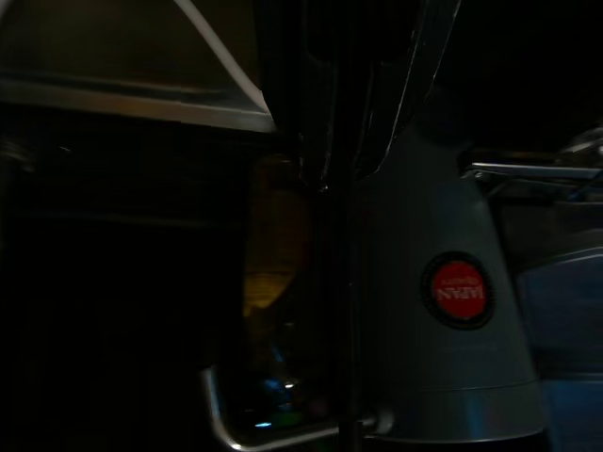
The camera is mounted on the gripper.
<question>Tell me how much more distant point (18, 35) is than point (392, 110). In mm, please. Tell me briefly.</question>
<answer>The front-to-back separation from point (392, 110) back to point (18, 35) is 222mm.</answer>
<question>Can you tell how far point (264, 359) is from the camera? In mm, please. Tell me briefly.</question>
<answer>The z-distance from the camera to point (264, 359) is 322mm.</answer>
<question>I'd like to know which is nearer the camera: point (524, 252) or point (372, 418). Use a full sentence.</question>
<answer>Measured from the camera, the closer of point (524, 252) and point (372, 418) is point (372, 418).</answer>
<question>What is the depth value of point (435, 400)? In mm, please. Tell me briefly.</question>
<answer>The depth at point (435, 400) is 201mm.</answer>
